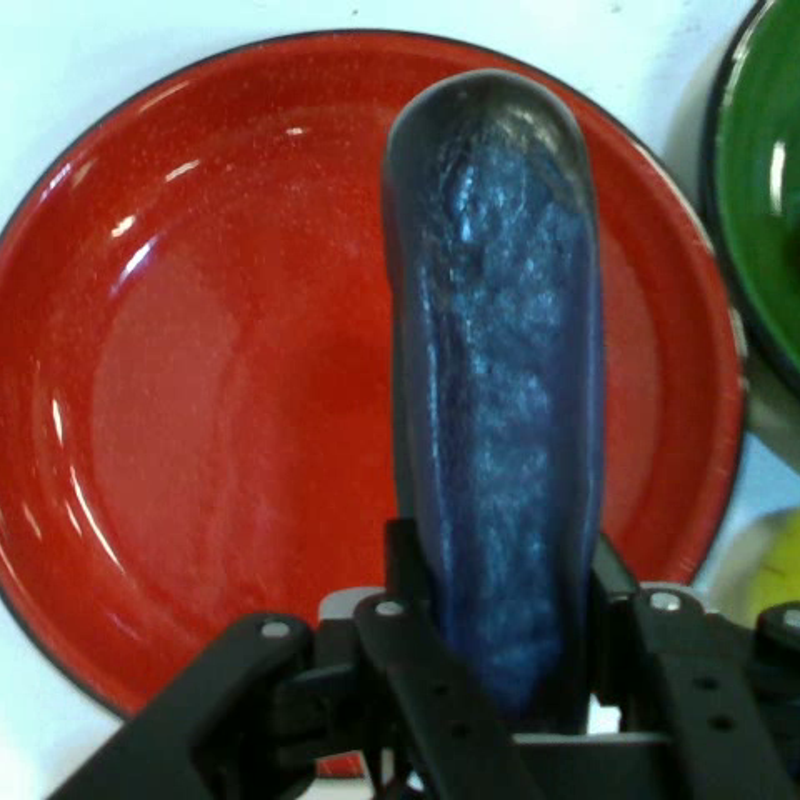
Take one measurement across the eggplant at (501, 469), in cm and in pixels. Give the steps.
Real span ~ 10.1 cm
Edge pixels: (484, 72), (512, 720)
Apparent span = sqrt((512 - 484)**2 + (720 - 72)**2) = 649 px
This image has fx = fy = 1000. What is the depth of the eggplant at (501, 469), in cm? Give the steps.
Depth = focal length * real span / apparent span = 1000 * 10.1 / 649 = 15.6 cm
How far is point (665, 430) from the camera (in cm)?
31.3
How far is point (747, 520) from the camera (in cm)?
31.7
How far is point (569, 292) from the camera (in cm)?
15.2
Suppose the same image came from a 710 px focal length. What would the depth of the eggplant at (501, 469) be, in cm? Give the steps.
Depth = focal length * real span / apparent span = 710 * 10.1 / 649 = 11.0 cm
